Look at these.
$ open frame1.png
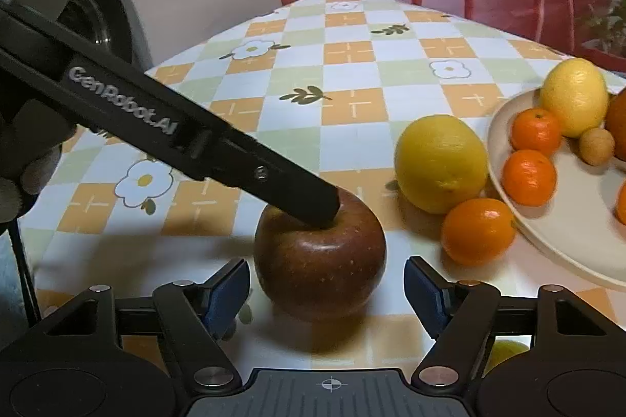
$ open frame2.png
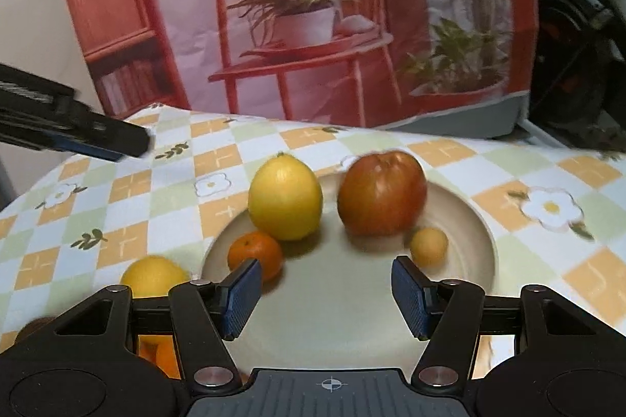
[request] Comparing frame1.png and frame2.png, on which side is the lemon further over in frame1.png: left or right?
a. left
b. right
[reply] b
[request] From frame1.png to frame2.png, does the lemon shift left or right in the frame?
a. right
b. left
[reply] b
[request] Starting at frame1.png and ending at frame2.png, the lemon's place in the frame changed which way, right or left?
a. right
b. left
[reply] b
